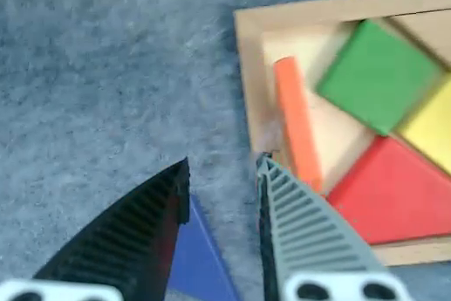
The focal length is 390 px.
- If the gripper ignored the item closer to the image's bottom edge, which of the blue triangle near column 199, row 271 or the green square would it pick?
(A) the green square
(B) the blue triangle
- A
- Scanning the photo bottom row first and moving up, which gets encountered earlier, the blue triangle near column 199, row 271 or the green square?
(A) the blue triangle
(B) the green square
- A
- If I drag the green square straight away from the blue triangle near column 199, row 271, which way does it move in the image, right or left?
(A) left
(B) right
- B
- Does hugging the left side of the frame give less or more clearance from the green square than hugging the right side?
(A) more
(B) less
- A
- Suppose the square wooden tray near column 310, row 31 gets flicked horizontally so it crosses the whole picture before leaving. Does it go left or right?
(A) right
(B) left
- B
